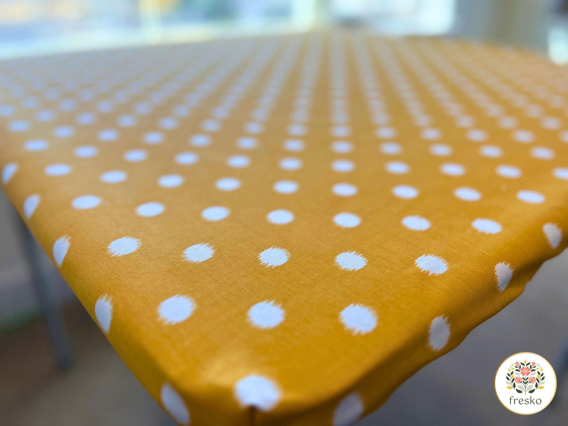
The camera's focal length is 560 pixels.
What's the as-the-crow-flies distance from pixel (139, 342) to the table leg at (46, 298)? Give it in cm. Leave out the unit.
94.6
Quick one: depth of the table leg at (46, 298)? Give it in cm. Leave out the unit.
130.8
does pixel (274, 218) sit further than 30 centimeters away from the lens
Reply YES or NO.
YES
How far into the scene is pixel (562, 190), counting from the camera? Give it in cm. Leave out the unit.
68.0
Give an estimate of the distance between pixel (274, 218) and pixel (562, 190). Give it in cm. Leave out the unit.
35.9
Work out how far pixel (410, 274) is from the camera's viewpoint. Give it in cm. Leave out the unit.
53.1
